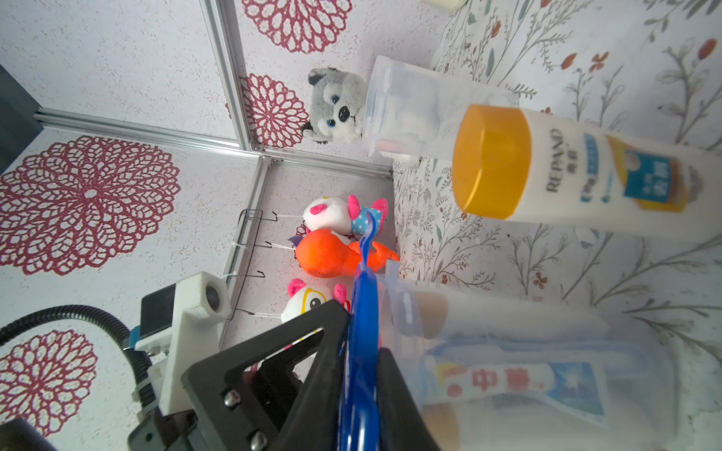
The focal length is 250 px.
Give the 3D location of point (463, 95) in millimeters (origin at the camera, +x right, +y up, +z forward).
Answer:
(98, 109, 235)

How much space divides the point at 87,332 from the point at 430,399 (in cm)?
68.5

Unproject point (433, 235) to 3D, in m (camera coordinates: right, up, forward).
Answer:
(0.120, -0.021, 0.398)

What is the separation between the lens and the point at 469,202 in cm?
9.7

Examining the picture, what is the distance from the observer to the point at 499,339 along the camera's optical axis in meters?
0.122

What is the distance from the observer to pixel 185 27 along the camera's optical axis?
0.498m

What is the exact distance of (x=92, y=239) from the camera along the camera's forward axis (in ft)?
1.853

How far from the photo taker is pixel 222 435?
0.099m

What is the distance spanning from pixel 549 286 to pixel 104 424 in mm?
688

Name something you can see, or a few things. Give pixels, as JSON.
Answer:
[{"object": "white bottle", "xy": [507, 316]}, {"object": "filled clear cup", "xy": [527, 371]}]

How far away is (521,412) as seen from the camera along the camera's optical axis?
0.107 m

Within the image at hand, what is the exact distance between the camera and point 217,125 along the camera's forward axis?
0.690m

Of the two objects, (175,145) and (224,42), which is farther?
(175,145)

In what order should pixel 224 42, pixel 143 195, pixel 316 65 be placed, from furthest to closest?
pixel 143 195 > pixel 316 65 > pixel 224 42

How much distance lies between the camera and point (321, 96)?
0.410 m

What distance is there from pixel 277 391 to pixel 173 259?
0.598 m

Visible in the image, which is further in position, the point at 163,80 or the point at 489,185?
the point at 163,80
